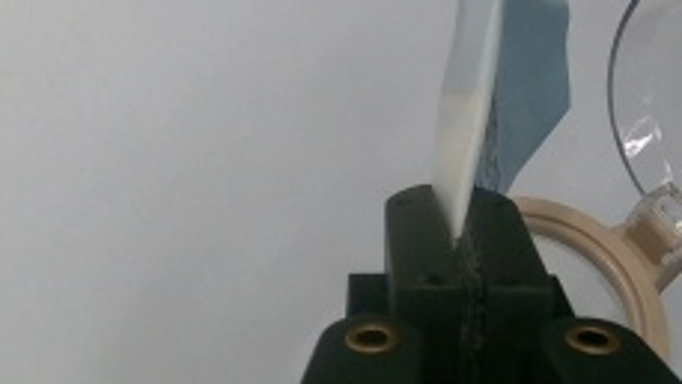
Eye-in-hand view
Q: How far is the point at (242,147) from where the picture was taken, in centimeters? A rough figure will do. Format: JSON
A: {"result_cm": 32}
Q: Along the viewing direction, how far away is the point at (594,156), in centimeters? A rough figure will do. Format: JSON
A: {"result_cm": 30}
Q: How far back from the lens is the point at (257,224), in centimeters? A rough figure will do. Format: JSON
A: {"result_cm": 30}
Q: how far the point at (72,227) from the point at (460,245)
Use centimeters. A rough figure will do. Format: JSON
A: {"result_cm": 26}
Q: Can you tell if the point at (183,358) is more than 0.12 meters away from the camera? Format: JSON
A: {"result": true}
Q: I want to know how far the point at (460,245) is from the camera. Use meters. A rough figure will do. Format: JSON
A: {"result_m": 0.10}
